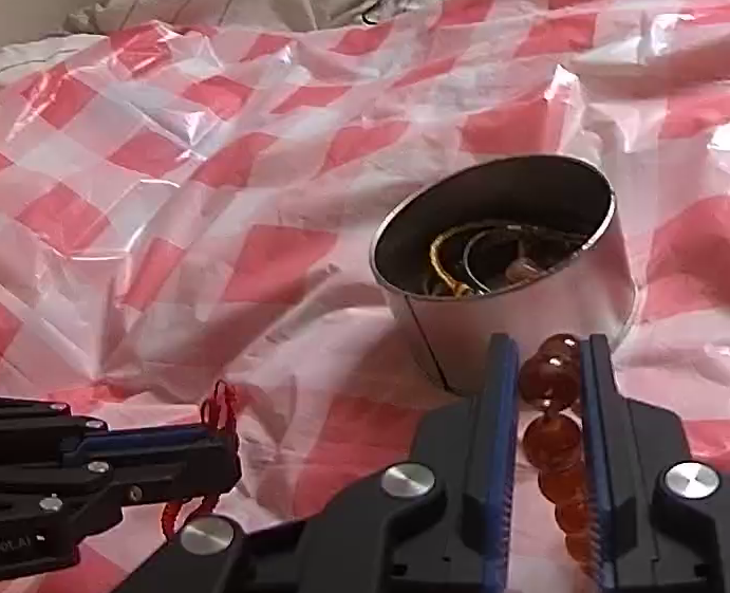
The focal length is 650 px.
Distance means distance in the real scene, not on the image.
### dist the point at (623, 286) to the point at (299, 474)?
5.8 inches

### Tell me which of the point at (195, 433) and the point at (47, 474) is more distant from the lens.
the point at (195, 433)

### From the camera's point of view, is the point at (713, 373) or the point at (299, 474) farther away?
the point at (299, 474)

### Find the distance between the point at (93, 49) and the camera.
22.0 inches

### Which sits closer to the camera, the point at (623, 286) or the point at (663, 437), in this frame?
the point at (663, 437)

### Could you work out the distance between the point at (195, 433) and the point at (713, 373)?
7.1 inches

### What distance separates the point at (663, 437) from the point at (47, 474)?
6.7 inches

